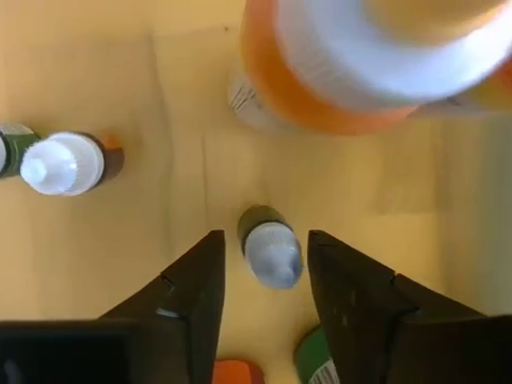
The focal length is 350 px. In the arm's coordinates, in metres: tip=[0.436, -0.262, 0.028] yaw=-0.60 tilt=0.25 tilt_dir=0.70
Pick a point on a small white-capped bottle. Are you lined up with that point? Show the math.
Small white-capped bottle: at (271, 246)
Going straight down, the gripper lands at: (273, 248)
Error right in the image ≈ -0.003 m
Error up in the image ≈ 0.004 m
Image right, in the arm's axes = (cos(yaw), sin(yaw)) = (cos(-0.60), sin(-0.60)) = (0.825, -0.565)
Image up, in the arm's axes = (-sin(yaw), cos(yaw)) = (0.565, 0.825)
Move = error right × image right + error up × image up = -0.003 × (0.825, -0.565) + 0.004 × (0.565, 0.825) = (0.000, 0.005) m
Goal = tip + move = (0.436, -0.262) + (0.000, 0.005) = (0.436, -0.257) m
Distance to move = √(0.000² + 0.005²) = 0.005 m
Lined up (within 0.02 m)? 0.005 < 0.02, so yes
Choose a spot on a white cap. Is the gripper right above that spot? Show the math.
White cap: at (63, 163)
Going straight down, the gripper lands at: (273, 248)
Error right in the image ≈ -0.057 m
Error up in the image ≈ 0.028 m
Image right, in the arm's axes = (cos(yaw), sin(yaw)) = (cos(-0.60), sin(-0.60)) = (0.825, -0.565)
Image up, in the arm's axes = (-sin(yaw), cos(yaw)) = (0.565, 0.825)
Move = error right × image right + error up × image up = -0.057 × (0.825, -0.565) + 0.028 × (0.565, 0.825) = (-0.031, 0.055) m
Goal = tip + move = (0.436, -0.262) + (-0.031, 0.055) = (0.405, -0.207) m
Distance to move = √((-0.031)² + 0.055²) = 0.063 m
Lined up (within 0.02 m)? 0.063 ≥ 0.02, so no
